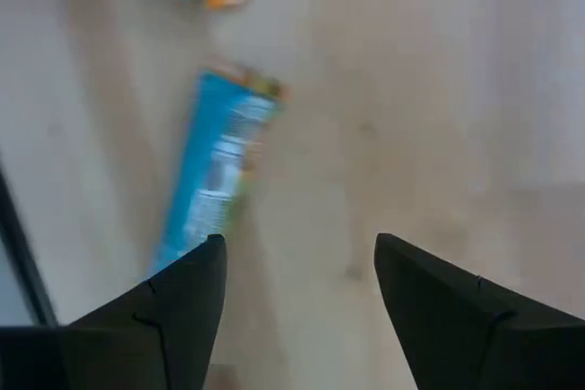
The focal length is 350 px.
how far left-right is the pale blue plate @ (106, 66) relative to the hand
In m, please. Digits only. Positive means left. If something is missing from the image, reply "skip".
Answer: skip
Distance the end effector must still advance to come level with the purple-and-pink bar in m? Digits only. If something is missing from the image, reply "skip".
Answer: skip
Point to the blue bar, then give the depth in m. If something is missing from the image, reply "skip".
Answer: (215, 163), 0.138 meters
